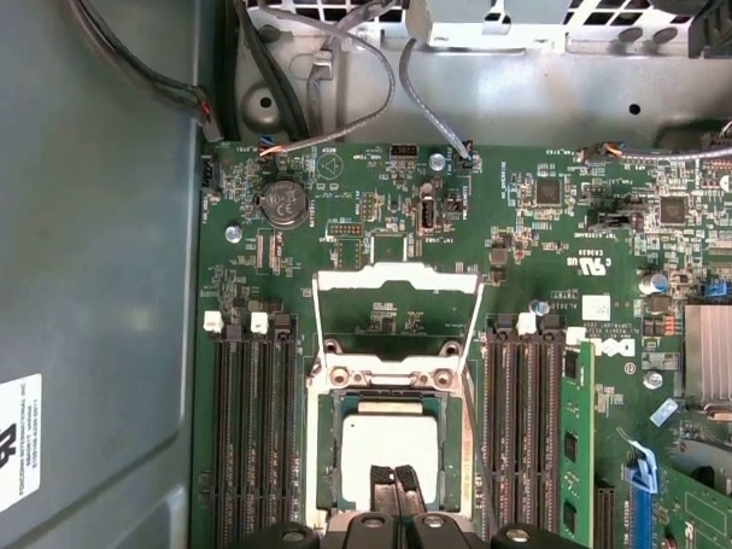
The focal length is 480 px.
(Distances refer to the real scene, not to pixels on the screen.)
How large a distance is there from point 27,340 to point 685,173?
263 millimetres

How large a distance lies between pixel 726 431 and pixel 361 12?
254mm

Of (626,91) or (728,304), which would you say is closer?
(728,304)

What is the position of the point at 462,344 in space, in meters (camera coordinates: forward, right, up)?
(0.212, 0.043, -0.031)

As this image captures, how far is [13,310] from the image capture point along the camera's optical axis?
0.112 meters

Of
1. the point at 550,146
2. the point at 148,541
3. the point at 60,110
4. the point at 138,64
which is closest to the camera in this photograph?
the point at 60,110

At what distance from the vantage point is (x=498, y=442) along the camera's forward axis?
0.699 feet

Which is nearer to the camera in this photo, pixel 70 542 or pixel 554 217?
pixel 70 542

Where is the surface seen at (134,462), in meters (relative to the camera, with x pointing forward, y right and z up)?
(0.170, -0.084, -0.068)

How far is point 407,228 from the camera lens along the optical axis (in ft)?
0.729

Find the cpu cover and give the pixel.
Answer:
(397,280)

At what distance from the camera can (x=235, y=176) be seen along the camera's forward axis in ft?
0.739

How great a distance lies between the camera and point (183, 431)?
21.1 cm

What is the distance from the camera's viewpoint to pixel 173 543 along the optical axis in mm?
211

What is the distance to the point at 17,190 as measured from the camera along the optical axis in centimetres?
11.4

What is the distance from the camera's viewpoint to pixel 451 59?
0.241 meters

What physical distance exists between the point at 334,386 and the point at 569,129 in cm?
17.0

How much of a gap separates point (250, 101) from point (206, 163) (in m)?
0.046
